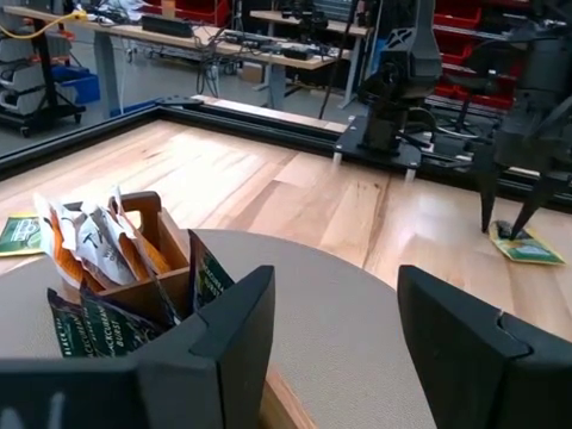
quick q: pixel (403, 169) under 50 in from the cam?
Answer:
Yes.
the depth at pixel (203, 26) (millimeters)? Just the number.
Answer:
2175
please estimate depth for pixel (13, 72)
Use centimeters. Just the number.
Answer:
240.8
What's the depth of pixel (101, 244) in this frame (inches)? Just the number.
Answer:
9.0
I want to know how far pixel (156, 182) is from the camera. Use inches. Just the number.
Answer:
17.8
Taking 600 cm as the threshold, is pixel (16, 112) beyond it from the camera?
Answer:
No.
